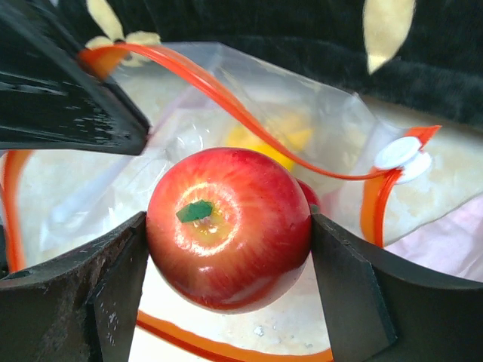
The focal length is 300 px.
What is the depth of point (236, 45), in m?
0.326
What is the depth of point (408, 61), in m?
0.244
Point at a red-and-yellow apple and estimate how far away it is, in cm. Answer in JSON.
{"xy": [226, 226], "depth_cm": 10.9}
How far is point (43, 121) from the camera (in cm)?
11.3
